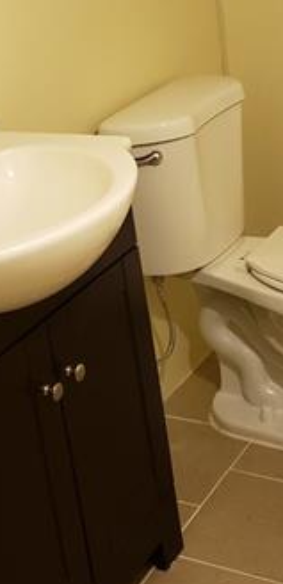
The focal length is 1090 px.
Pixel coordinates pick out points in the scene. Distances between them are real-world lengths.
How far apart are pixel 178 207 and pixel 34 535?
0.84 m

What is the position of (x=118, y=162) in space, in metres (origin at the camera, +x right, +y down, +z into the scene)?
(-0.04, -0.22, 1.84)

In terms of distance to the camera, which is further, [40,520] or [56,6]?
[56,6]

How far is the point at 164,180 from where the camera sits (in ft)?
7.72

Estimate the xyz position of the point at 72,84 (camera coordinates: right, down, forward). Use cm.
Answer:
(-15, -45, 236)

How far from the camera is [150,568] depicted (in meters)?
2.29

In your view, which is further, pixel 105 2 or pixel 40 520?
pixel 105 2

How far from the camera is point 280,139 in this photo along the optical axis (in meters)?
2.96

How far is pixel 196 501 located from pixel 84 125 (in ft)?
2.84

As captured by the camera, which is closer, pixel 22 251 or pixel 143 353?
pixel 22 251

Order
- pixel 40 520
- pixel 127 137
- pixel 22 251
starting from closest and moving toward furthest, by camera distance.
1. pixel 22 251
2. pixel 40 520
3. pixel 127 137

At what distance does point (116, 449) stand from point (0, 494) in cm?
34

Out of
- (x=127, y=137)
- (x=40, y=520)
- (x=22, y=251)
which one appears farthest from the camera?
(x=127, y=137)

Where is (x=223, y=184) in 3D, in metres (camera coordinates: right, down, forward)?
(0.19, -0.25, 2.52)

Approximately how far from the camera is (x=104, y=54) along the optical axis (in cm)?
245

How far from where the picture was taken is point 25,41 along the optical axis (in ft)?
7.22

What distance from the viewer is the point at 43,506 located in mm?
1843

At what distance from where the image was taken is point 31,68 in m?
2.23

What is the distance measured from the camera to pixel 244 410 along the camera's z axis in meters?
2.68

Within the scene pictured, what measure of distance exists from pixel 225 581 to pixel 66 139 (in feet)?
3.04

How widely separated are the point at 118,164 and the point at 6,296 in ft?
1.24

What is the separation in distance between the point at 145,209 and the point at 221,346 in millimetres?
429

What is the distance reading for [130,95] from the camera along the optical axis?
2.56 m
